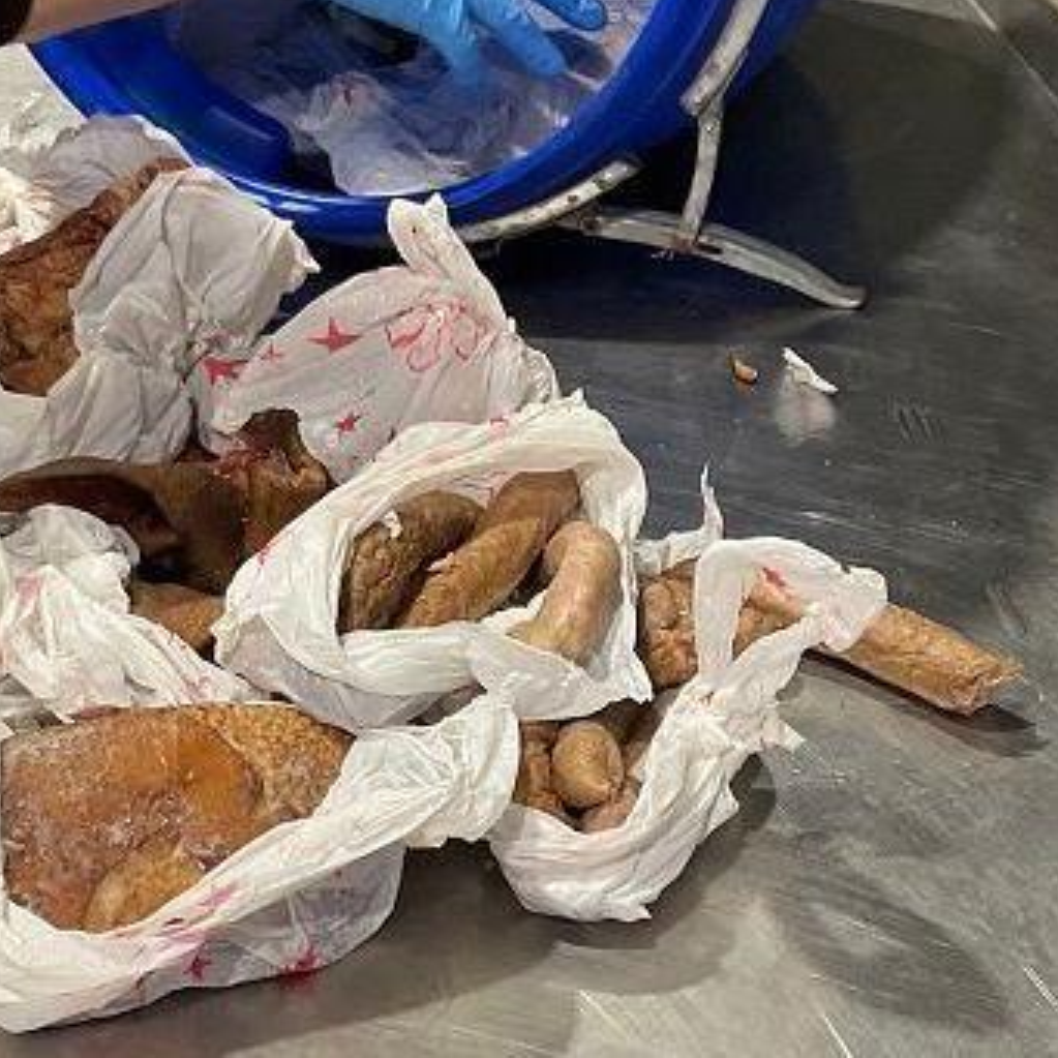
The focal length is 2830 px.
Need depth of the browned meat skin seen at (873, 653) from the camera. In cm, please.

About 116.2 centimetres

